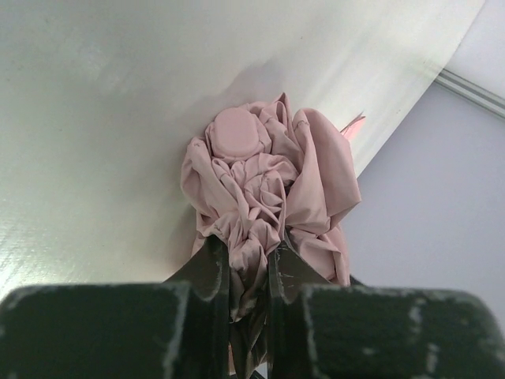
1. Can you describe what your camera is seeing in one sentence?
A bunched-up pink fabric item with a smooth, rounded pink piece on it is between dark gripper fingers, over a pale, smooth surface.
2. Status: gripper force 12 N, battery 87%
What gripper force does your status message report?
12 N
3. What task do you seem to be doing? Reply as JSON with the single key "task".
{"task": "grasping or handling a folded pink fabric item"}
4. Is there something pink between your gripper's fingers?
Yes, there is.
